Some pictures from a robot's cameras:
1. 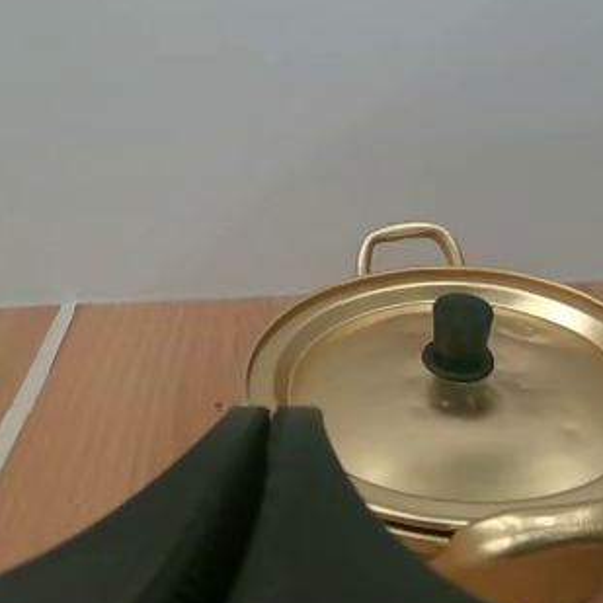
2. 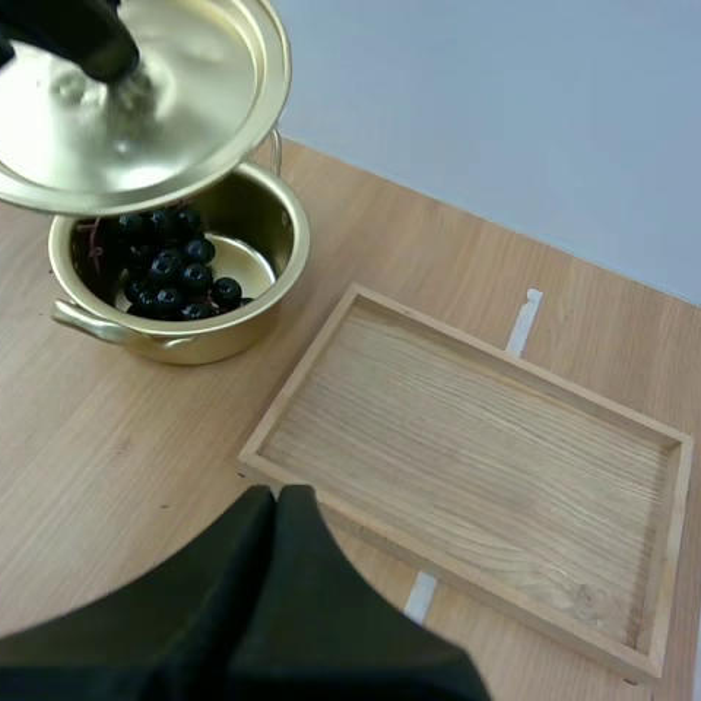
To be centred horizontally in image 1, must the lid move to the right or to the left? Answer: left
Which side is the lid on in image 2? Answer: left
